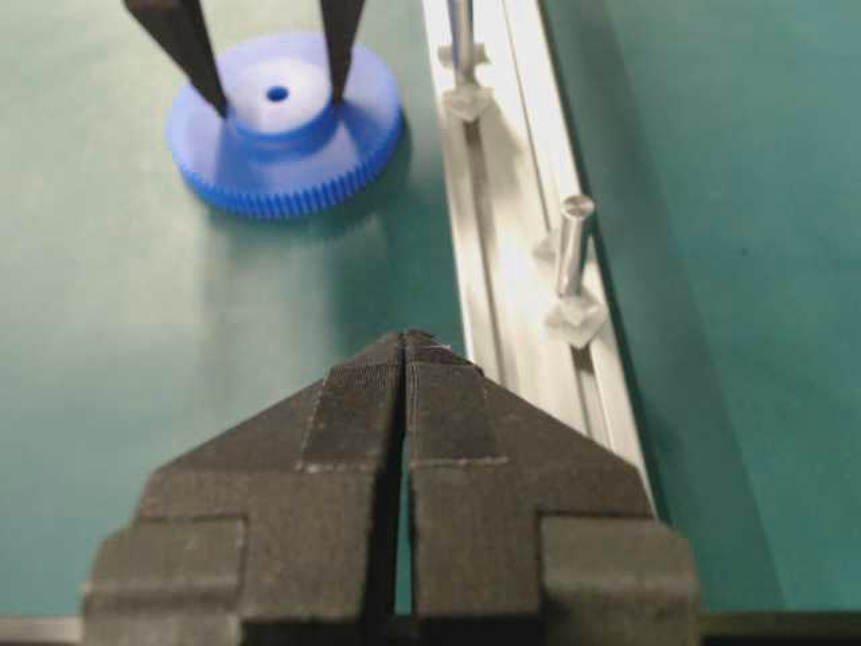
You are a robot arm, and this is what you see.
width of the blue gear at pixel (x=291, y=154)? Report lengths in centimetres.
11.2 cm
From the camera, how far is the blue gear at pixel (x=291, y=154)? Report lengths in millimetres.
410 mm
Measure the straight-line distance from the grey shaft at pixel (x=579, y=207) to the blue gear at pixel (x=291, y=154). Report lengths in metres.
0.157 m
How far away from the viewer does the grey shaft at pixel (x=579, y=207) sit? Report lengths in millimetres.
313 mm
